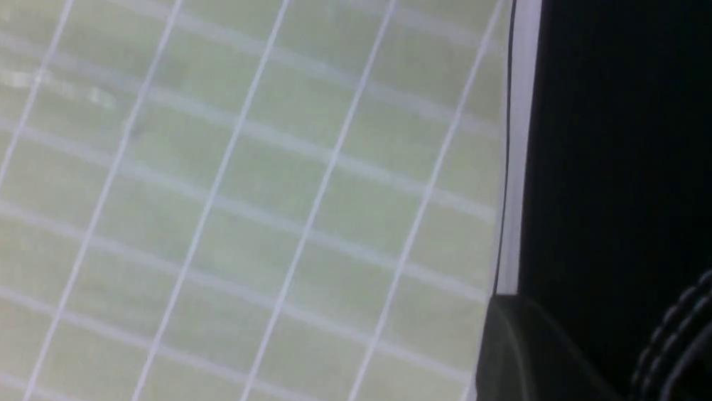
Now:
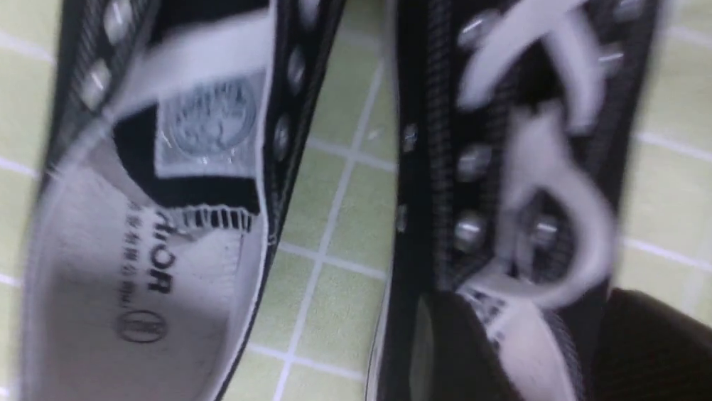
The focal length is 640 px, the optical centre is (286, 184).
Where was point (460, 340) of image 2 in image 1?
on the gripper
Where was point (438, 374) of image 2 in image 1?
on the gripper
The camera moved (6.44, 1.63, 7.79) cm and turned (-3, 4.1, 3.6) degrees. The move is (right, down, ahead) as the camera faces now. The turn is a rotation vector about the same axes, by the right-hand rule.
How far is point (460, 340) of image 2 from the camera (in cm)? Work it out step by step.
Match in image 1: it moves with the camera, so can't triangulate
Depth by eye ~ 9.7 cm
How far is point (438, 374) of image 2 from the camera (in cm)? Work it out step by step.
Match in image 1: it moves with the camera, so can't triangulate
Depth by eye ~ 9.0 cm
